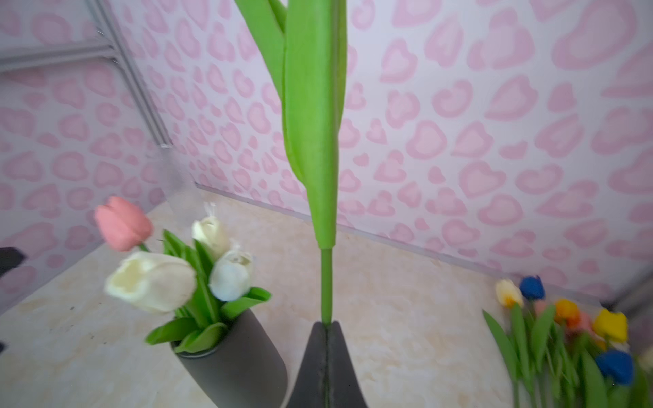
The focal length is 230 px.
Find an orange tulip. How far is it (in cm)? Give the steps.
Pixel: (126, 227)
Opposite edges: (106, 204), (138, 244)
Apparent span = √((138 − 106)² + (244 − 204)²) = 51 px
Physical span ≈ 4.3 cm
Depth = focal length × physical span ÷ apparent span = 230 × 4.3 ÷ 51 = 19.4 cm
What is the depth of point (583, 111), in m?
0.321
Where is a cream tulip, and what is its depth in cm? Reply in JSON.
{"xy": [153, 281], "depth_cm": 12.4}
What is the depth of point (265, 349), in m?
0.276
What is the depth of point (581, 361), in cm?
33.5
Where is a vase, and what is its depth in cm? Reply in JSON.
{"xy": [239, 371], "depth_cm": 23.5}
